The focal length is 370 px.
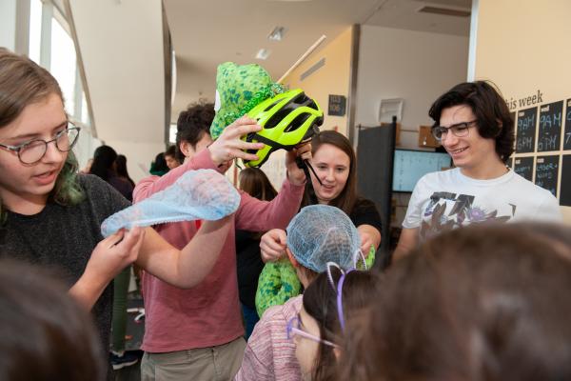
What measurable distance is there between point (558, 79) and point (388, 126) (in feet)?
6.43

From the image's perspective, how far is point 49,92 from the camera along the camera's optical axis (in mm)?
938

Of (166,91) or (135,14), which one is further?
(166,91)

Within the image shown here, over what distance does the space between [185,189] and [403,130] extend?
16.7 ft

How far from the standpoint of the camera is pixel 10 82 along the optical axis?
87 cm

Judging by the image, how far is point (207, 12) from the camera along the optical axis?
213 inches

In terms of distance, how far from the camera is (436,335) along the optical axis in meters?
0.41

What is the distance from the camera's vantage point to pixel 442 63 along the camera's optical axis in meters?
5.71

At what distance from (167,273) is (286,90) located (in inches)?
27.5

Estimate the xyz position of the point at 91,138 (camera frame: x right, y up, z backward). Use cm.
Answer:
(-384, 103, -740)

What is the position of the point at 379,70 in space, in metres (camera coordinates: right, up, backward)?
(1.43, 1.83, -5.68)

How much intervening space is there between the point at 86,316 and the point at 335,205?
135cm

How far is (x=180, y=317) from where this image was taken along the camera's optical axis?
1358 mm

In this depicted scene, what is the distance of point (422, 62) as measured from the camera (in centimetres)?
570

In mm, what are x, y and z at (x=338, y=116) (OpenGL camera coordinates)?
(855, 1193, -6039)

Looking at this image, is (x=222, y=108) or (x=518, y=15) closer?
(x=222, y=108)

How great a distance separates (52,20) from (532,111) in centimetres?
654

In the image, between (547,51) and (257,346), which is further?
(547,51)

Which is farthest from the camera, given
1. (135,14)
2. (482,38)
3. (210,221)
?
(135,14)

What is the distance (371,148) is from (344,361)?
400 cm

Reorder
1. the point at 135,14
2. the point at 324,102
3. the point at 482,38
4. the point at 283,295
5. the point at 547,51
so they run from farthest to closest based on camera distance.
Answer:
1. the point at 324,102
2. the point at 135,14
3. the point at 482,38
4. the point at 547,51
5. the point at 283,295

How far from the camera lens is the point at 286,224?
152 centimetres

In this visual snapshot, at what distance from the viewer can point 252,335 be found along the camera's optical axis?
3.98 ft
